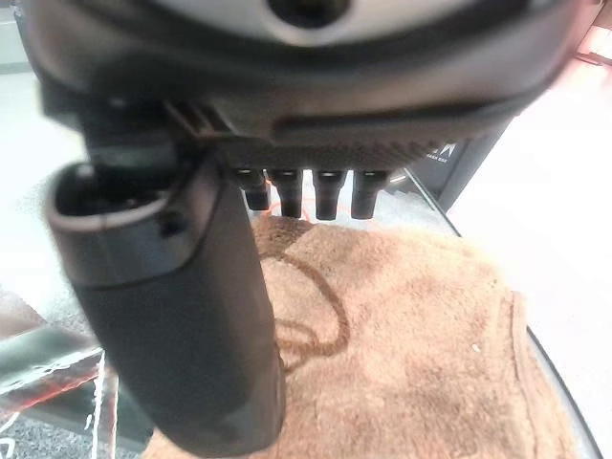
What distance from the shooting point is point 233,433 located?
3.40 inches

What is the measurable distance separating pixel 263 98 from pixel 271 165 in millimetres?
21

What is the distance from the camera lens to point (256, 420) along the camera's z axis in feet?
0.293

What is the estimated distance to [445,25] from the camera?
4.5cm

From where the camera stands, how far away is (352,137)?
0.061 metres

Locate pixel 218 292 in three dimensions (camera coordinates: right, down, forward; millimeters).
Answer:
(-19, 12, 64)

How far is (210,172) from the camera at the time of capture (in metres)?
0.059

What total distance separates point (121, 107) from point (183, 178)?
0.016 metres

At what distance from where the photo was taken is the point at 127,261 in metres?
0.053

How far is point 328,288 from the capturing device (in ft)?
0.694

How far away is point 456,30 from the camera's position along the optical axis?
1.79 inches

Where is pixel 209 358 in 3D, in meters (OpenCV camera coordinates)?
(-0.023, 0.028, 0.069)

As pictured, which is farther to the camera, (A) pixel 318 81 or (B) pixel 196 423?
(B) pixel 196 423

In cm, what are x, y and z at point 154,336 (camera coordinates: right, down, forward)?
(-3.2, 2.1, 6.2)

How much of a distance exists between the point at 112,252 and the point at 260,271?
3.6 cm

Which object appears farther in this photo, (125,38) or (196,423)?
(196,423)

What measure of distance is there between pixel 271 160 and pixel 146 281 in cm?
3.8

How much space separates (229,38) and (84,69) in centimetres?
2.5

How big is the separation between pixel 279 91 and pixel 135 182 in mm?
31

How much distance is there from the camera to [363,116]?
0.056 metres
